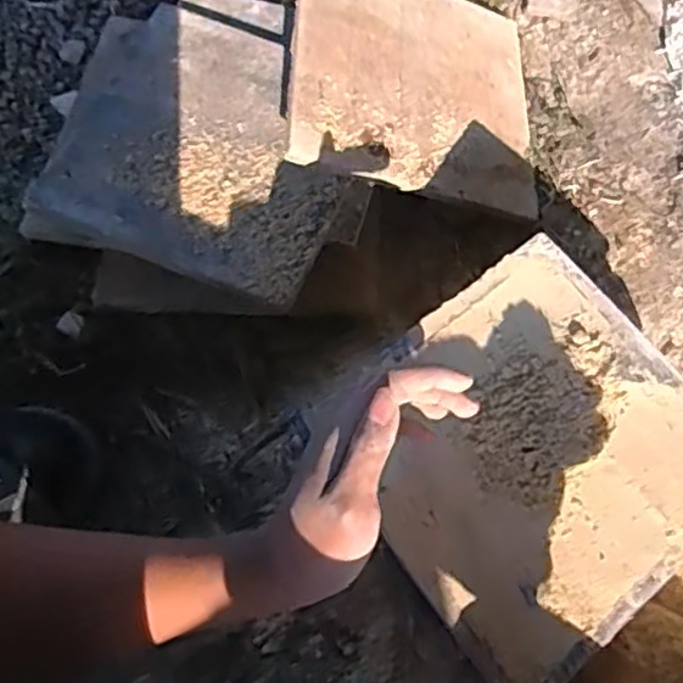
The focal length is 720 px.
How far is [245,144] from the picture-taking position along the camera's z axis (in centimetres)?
64.0

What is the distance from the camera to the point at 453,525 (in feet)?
1.539

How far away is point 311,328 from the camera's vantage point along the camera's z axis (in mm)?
650

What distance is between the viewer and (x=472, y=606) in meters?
0.461

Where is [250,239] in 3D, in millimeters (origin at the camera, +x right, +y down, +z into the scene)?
(-76, -89, 611)

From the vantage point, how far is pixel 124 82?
2.190 ft

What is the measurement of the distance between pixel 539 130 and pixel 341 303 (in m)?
0.285

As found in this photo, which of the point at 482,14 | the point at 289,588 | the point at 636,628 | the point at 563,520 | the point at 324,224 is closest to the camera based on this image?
the point at 289,588

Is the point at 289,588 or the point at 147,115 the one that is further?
the point at 147,115

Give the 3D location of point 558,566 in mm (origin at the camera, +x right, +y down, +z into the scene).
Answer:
(138, 140, 462)

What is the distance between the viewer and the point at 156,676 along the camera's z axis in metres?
0.579

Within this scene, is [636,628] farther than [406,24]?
No

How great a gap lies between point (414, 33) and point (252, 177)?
0.717 feet

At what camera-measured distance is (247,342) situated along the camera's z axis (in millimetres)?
656

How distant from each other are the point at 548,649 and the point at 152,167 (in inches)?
18.95

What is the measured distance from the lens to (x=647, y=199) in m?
0.684

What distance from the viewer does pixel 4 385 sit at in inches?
25.02

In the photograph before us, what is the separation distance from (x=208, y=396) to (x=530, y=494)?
11.94 inches

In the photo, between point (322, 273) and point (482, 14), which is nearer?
point (322, 273)

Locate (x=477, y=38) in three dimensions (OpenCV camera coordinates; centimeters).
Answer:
(14.2, -31.4, 70.3)

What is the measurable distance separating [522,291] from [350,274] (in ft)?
0.575

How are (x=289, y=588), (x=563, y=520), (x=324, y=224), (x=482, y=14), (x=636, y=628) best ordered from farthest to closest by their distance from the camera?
(x=482, y=14) → (x=324, y=224) → (x=636, y=628) → (x=563, y=520) → (x=289, y=588)

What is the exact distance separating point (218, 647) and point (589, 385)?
34.5 cm
